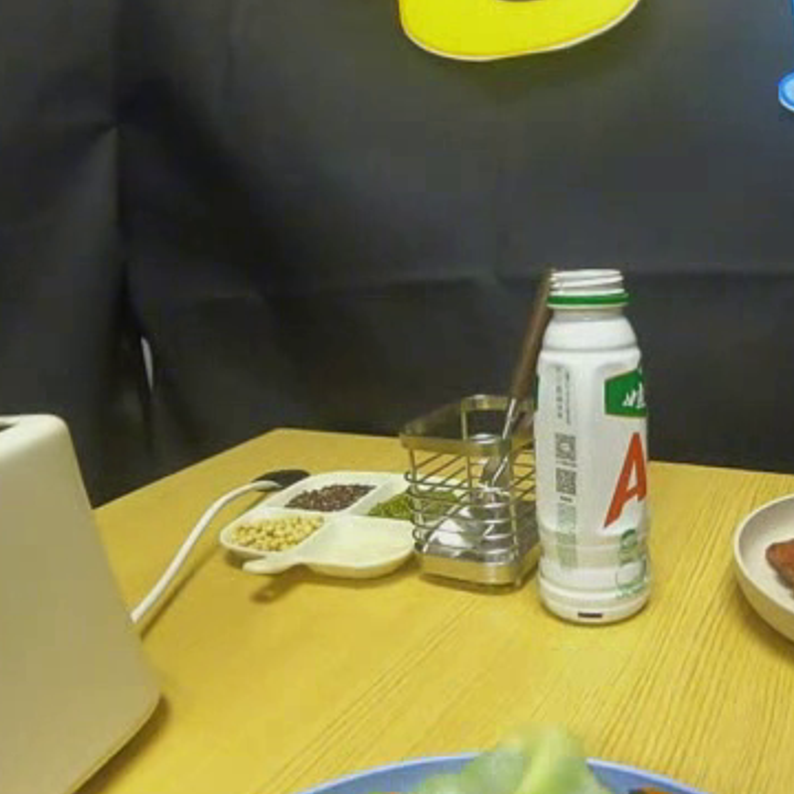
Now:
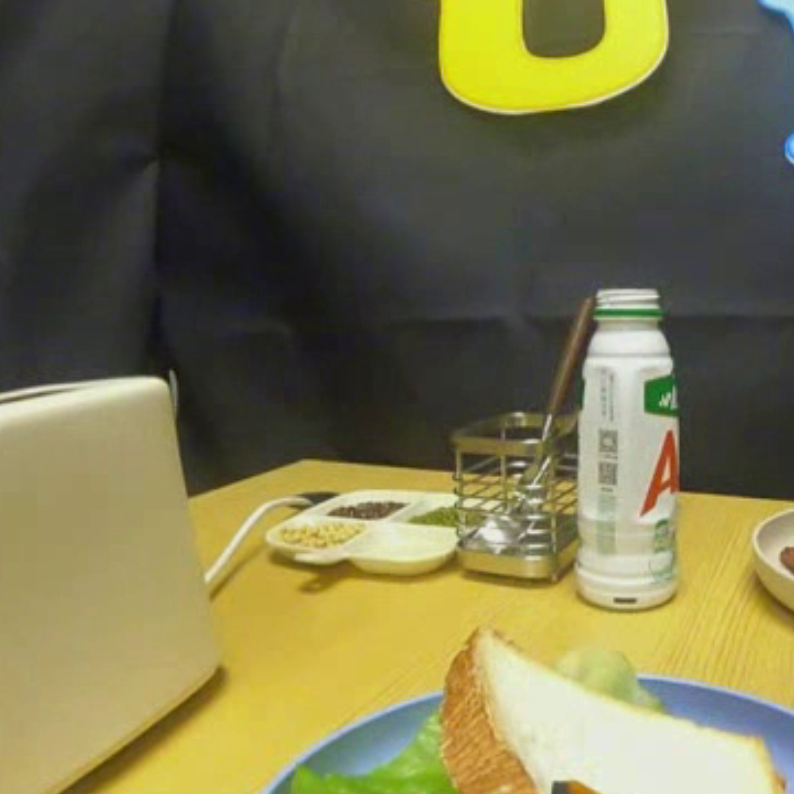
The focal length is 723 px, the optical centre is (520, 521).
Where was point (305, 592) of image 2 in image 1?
[257, 601]
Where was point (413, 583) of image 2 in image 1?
[370, 588]
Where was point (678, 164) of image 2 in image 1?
[660, 110]
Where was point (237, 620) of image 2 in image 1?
[180, 644]
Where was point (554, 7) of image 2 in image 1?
out of view
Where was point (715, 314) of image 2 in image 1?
[702, 270]
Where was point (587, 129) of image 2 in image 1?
[561, 73]
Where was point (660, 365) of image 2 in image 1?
[624, 359]
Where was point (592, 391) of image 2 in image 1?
[546, 390]
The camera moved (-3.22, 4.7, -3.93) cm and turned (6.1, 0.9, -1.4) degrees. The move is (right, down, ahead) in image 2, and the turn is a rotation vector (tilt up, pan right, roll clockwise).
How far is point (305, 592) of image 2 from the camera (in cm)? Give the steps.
In image 1: (257, 601)
Lens distortion: too large to triangulate
Estimated depth ~ 48.0 cm
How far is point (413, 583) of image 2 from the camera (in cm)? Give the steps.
In image 1: (370, 588)
Lens distortion: too large to triangulate
Estimated depth ~ 49.6 cm
